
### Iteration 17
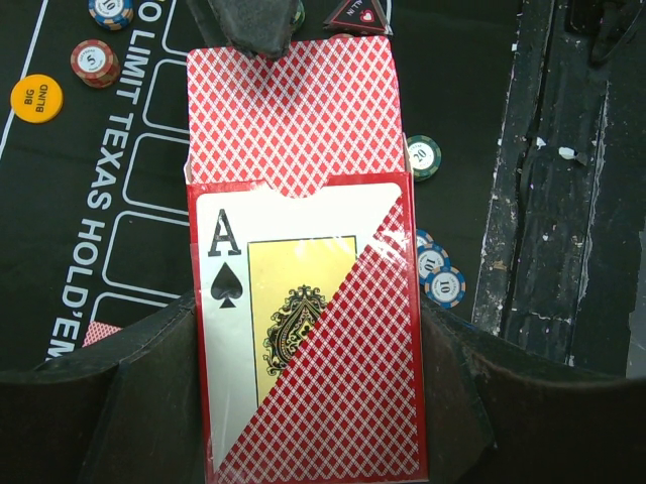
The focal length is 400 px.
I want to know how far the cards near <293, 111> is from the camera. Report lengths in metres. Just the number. 0.115
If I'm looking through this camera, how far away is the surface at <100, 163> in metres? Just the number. 0.379
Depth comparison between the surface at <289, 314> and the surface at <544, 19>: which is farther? surface at <544, 19>

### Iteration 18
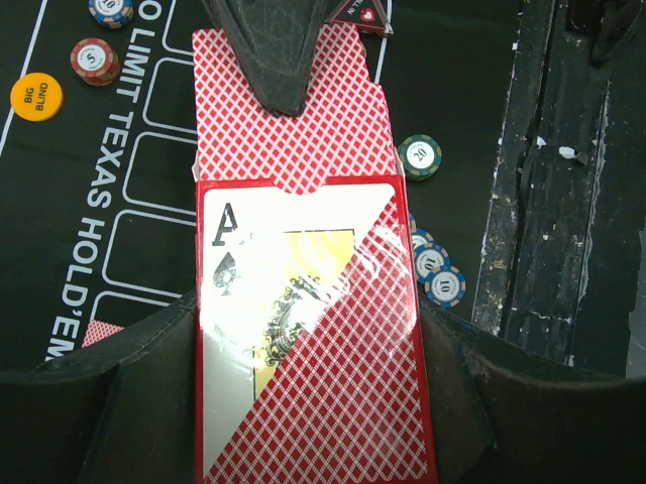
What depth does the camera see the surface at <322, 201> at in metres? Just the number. 0.120
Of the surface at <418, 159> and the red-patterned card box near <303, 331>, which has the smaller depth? red-patterned card box near <303, 331>
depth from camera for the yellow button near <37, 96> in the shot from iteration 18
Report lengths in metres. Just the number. 0.381
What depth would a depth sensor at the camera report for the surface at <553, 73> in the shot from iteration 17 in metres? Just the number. 0.408
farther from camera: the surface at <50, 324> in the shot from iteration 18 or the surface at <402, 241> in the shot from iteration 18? surface at <50, 324> in the shot from iteration 18
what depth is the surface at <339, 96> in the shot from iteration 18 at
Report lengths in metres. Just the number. 0.135
